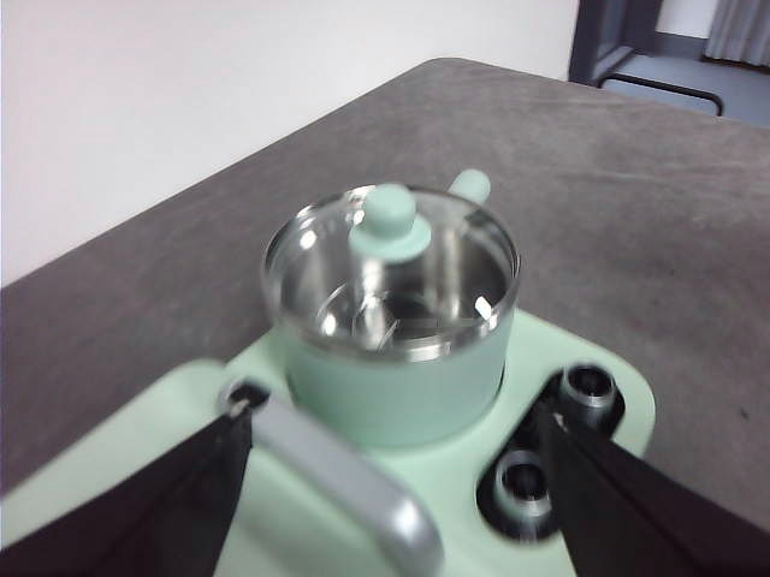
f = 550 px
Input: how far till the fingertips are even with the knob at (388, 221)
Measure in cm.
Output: 19.3
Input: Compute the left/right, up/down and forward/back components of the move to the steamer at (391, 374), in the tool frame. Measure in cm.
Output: left 0.2, down 7.3 and forward 15.0
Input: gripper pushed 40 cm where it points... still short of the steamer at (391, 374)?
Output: no
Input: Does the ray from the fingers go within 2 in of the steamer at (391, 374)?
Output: no
